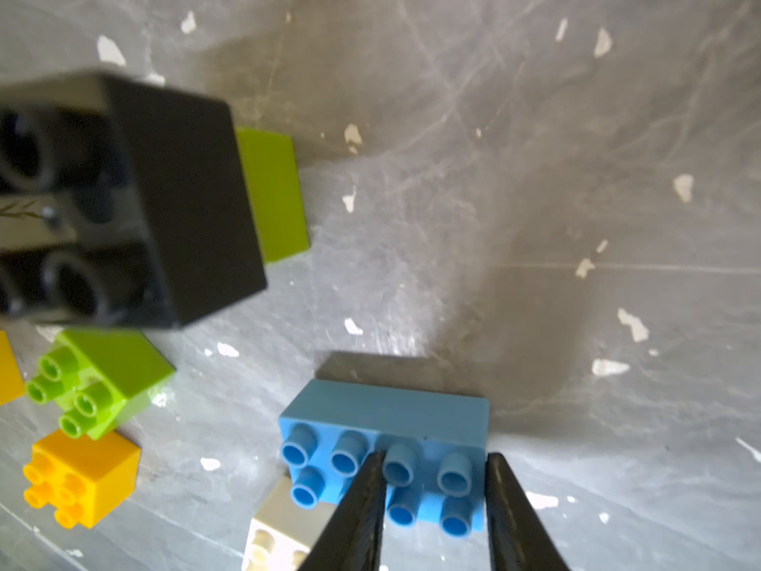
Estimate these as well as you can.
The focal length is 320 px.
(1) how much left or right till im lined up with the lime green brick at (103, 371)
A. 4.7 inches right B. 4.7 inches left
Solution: B
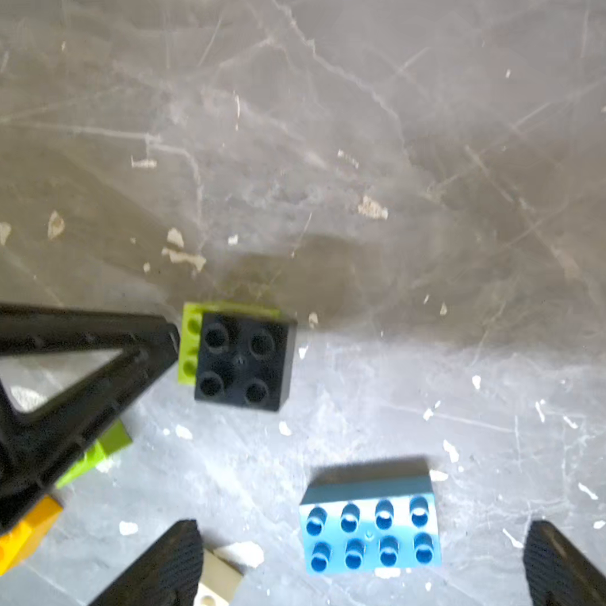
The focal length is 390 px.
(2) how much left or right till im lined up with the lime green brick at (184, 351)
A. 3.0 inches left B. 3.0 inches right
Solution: A
